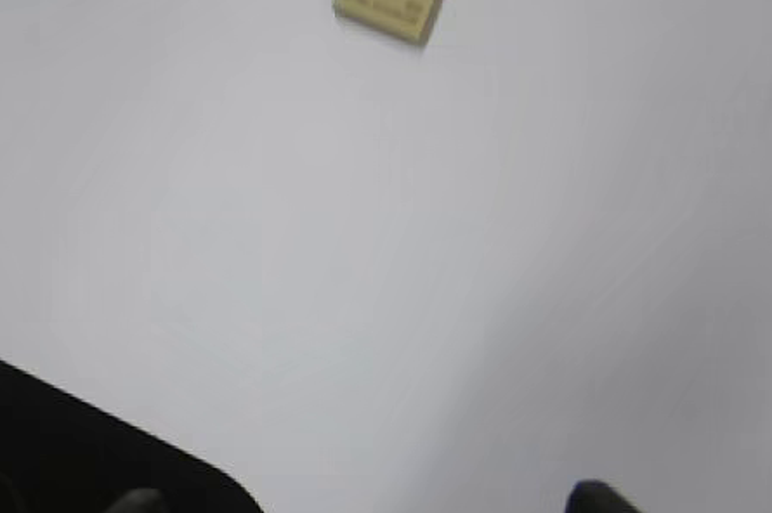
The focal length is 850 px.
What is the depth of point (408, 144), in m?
0.302
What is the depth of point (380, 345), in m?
0.312
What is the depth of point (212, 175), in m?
0.306
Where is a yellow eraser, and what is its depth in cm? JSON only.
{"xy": [401, 14], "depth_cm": 28.6}
